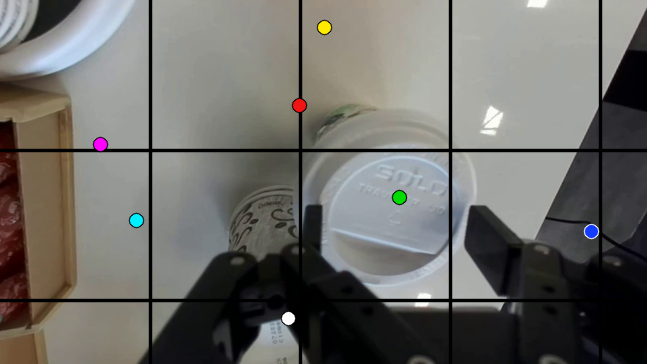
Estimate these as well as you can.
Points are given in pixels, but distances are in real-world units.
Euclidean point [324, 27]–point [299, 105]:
5.6 centimeters
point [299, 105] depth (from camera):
27.2 centimeters
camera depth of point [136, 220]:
30.0 centimeters
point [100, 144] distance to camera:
27.5 centimeters
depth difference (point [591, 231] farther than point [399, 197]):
122.8 centimeters
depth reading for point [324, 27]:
25.3 centimeters
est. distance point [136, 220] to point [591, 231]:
158.9 centimeters
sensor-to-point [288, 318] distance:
12.1 centimeters
